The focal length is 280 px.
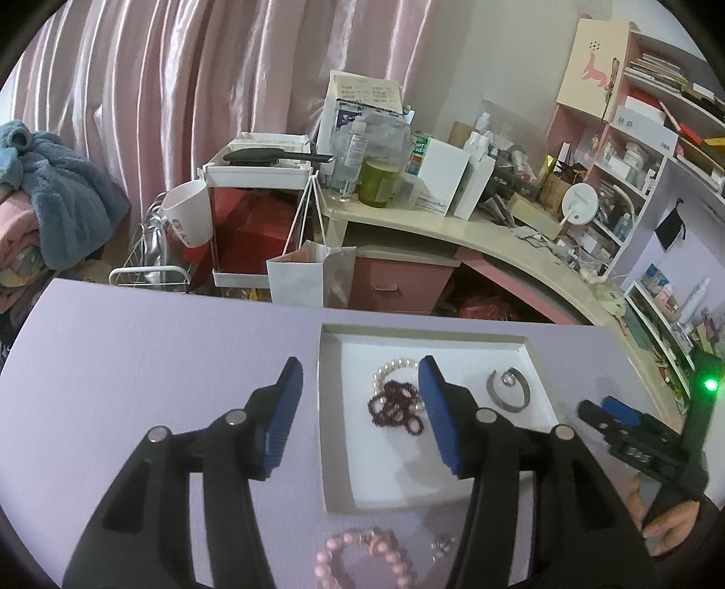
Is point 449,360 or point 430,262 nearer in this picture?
point 449,360

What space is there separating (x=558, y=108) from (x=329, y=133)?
40.45 inches

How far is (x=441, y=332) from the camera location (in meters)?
0.319

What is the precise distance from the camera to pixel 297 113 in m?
0.696

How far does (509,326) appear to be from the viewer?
1.323 ft

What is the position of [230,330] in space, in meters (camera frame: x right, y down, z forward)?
(-0.142, 0.037, 0.278)

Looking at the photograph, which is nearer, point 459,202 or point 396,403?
point 396,403

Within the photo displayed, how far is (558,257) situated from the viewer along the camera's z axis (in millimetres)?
768

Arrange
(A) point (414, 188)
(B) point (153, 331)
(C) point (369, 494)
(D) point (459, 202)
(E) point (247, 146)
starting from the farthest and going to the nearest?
(D) point (459, 202) > (A) point (414, 188) > (E) point (247, 146) > (B) point (153, 331) > (C) point (369, 494)

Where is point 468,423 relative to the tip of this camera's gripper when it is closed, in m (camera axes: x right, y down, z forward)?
(0.033, 0.005, -0.055)

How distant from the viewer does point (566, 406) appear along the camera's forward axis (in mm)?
300

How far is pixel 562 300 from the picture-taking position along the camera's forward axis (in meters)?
0.665

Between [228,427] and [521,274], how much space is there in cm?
80.0

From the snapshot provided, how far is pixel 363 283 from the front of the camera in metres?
0.718

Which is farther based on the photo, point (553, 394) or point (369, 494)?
point (553, 394)

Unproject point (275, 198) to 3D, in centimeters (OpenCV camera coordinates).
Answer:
(-22.1, -25.3, 66.4)

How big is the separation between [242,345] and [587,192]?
111.2cm

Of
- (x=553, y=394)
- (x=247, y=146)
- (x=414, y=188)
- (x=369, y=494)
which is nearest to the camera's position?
(x=369, y=494)

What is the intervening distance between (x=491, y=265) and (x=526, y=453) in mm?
700

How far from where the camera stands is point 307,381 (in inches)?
10.22

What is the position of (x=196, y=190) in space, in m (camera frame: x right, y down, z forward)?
(-0.305, -0.197, 0.424)

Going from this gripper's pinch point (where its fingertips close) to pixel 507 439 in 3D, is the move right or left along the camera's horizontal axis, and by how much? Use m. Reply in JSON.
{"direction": "right", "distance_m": 0.043}

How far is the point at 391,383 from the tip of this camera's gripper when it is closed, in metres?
0.159

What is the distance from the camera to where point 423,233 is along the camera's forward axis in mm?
619

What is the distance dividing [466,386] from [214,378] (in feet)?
0.891

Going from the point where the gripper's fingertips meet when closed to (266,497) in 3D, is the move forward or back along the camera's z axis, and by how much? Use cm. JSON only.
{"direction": "forward", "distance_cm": 3.8}

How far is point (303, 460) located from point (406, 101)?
0.886m
